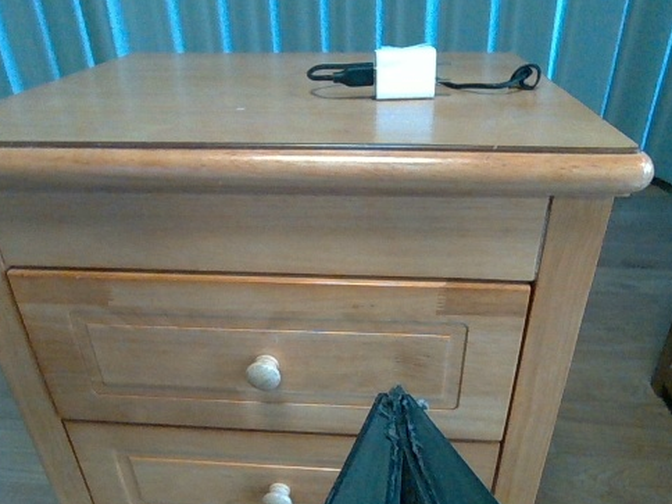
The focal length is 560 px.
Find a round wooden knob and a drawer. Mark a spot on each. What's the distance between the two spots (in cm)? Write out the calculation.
Round wooden knob: pixel (265, 376), depth ≈ 40.7 cm
Drawer: pixel (147, 349), depth ≈ 42.4 cm
Gap across the image ≈ 9.5 cm
Depth gap = 42.4 − 40.7 = 1.7 cm
Total distance = √(gap across the image² + depth gap²) = √(9.5² + 1.7²) = 9.7 cm
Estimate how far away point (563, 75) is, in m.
1.526
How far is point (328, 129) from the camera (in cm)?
36.4
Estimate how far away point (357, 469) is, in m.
0.077
